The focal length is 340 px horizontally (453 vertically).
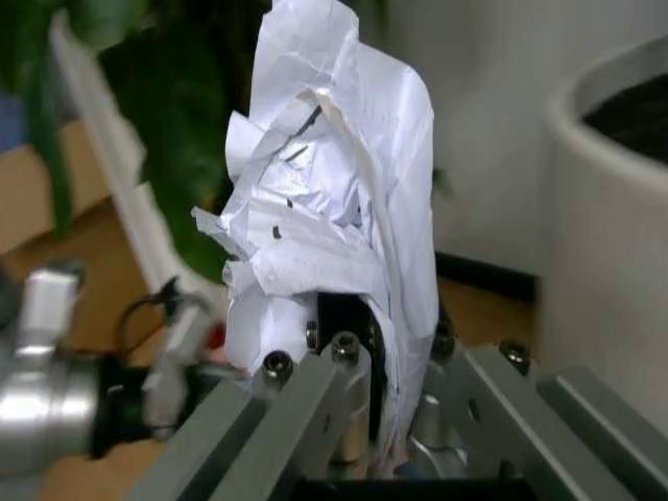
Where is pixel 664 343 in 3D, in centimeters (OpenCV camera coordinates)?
(22.9, 4.6, 23.0)

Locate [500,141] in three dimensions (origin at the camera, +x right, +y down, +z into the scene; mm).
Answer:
(382, -194, 761)

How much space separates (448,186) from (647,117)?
0.56 meters

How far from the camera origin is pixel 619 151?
23.8 cm

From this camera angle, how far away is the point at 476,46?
2.352 feet

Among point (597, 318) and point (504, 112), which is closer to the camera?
point (597, 318)

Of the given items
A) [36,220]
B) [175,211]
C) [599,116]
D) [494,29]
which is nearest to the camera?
[599,116]

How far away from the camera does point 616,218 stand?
0.804 ft

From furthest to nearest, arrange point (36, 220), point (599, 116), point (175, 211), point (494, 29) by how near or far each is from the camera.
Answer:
point (36, 220) → point (494, 29) → point (175, 211) → point (599, 116)

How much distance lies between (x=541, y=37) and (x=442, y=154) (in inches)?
11.21

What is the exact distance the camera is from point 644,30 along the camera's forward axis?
0.54 metres

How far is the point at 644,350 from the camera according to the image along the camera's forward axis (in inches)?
9.61

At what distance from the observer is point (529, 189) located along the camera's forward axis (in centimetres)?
75.8

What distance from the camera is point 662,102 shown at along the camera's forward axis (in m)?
0.34

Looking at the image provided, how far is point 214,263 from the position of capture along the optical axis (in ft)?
1.68

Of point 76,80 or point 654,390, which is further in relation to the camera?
point 76,80

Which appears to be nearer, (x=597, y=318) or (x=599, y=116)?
(x=597, y=318)

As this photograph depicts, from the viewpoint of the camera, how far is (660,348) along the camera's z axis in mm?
233

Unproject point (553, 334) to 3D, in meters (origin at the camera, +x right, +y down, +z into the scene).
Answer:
(0.248, 0.067, 0.374)

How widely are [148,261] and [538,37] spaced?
103.6 centimetres

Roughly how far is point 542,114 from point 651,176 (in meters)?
0.55

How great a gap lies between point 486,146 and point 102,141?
3.115ft

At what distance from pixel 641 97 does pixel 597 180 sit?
0.18 meters
